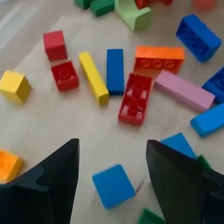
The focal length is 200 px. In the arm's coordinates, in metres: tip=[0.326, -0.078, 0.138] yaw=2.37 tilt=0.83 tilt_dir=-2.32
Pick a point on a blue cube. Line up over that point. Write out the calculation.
Blue cube: pixel (113, 185)
Spot straight below the gripper: (103, 177)
Gap right in the image: about 0.008 m
Gap up in the image: about -0.007 m
Image right, in the arm's axes = (cos(yaw), sin(yaw)) = (cos(2.37), sin(2.37)) = (-0.717, 0.697)
Image up, in the arm's axes = (-sin(yaw), cos(yaw)) = (-0.697, -0.717)
Move = gap right * image right + gap up * image up = 0.008 * (-0.717, 0.697) + (-0.007) * (-0.697, -0.717) = (-0.001, 0.011) m
Target = tip + move = (0.326, -0.078) + (-0.001, 0.011) = (0.325, -0.067) m
Length of the move = sqrt((-0.001)^2 + 0.011^2) = 0.011 m
Lined up before moving (within 0.02 m)? 0.011 < 0.02, so yes
